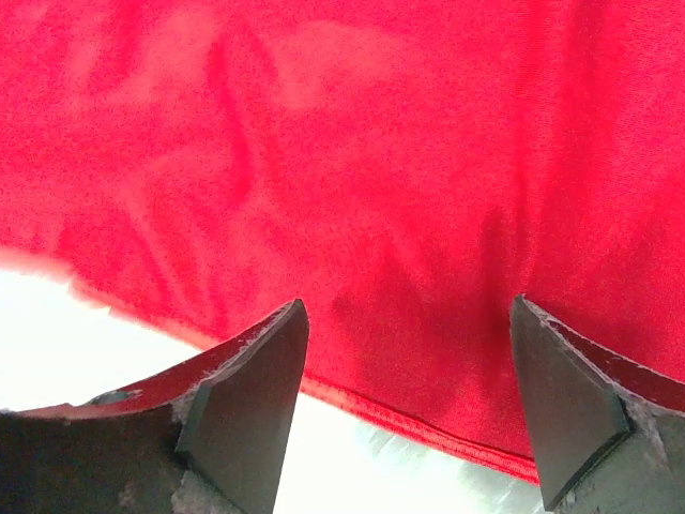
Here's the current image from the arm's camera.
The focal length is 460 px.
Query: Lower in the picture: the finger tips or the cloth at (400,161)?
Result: the finger tips
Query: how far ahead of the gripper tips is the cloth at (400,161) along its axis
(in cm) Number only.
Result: 4.6
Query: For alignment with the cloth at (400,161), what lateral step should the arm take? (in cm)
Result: left by 0.3
